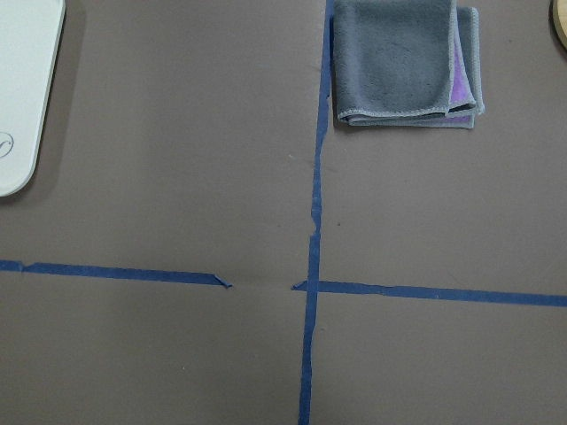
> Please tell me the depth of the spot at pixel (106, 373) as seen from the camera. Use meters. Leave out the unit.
0.366
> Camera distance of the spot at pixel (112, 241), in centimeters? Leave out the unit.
37.8
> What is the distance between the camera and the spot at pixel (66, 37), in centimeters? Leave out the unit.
40.0
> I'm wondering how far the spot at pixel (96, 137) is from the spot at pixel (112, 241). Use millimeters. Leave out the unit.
100
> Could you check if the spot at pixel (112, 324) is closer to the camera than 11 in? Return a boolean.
False
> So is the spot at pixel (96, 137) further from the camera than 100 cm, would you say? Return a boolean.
False
